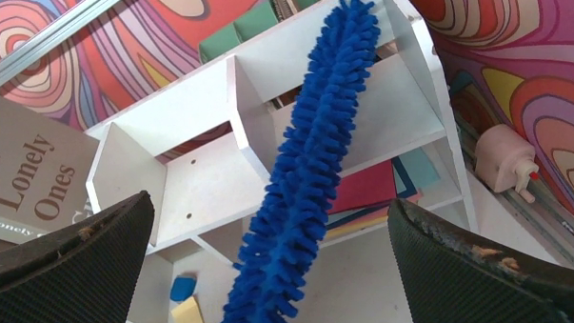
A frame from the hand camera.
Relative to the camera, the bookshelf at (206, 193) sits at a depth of 0.49 metres.
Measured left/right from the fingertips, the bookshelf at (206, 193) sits 0.09 metres left.
